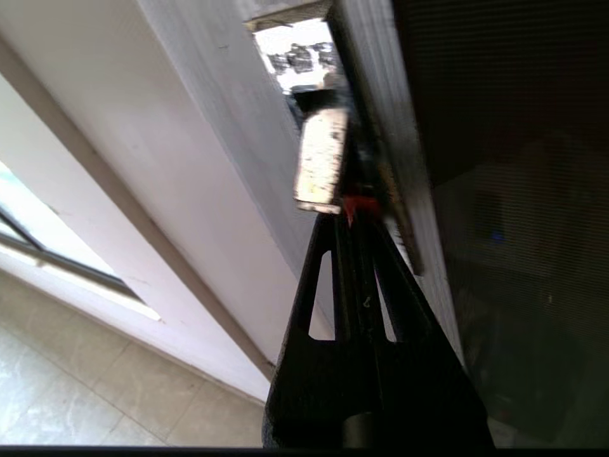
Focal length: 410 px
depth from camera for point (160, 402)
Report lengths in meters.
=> 1.872 meters
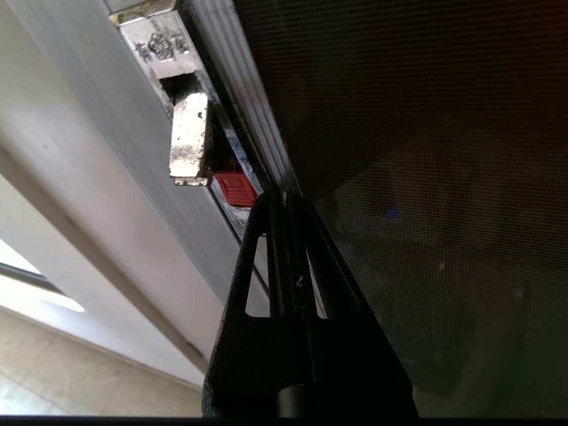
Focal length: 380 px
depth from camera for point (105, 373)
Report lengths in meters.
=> 1.766 meters
